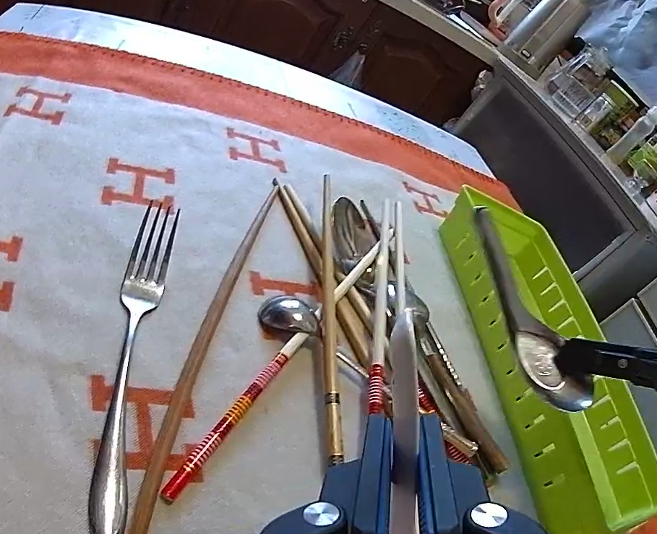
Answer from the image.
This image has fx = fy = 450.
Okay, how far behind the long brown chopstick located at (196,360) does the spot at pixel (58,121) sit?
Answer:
6.0 cm
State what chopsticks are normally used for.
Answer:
They are used in pairs to pick up and eat food.
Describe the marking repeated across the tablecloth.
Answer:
It has a repeated orange letter H on a pale background.
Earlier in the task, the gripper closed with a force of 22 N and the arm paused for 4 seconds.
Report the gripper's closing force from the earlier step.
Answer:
The gripper closed with a force of 22 N.
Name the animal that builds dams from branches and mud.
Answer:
The beaver
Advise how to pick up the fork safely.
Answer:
Grip it by the handle and keep the prongs pointed away from people.
